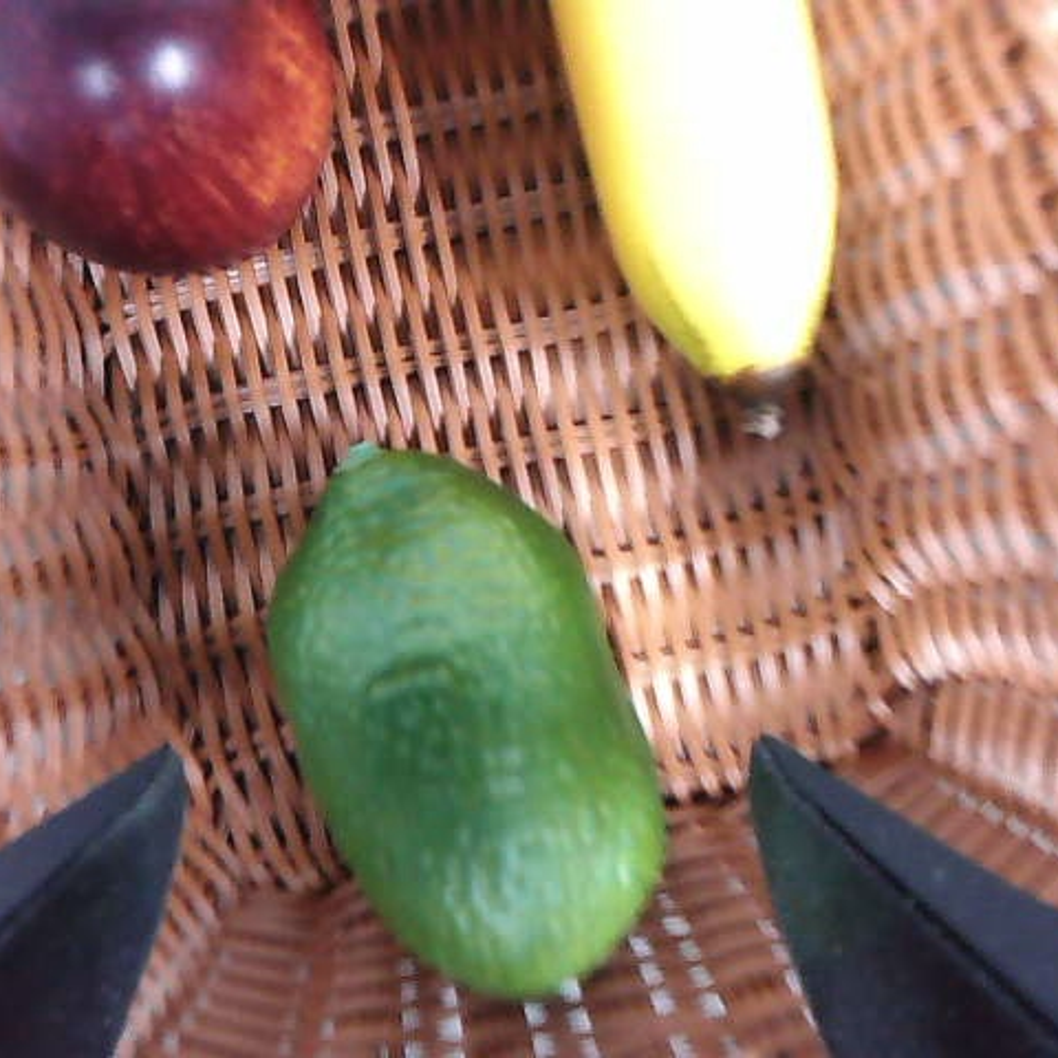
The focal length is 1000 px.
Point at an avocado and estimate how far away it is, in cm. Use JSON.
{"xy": [459, 717], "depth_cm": 13.9}
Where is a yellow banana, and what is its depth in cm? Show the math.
Location: (708, 166)
Opposite edges: (608, 229), (837, 185)
Apparent span = √((837 − 608)² + (229 − 185)²) = 233 px
Actual span ≈ 3.6 cm
Depth = focal length × actual span / apparent span = 1000 × 3.6 / 233 = 15.5 cm
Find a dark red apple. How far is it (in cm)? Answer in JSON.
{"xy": [113, 122], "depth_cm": 14.1}
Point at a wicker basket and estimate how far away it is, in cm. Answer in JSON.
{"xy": [984, 554], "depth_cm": 16.3}
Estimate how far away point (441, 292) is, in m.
0.195
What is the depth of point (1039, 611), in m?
0.155
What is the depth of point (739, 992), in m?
0.149
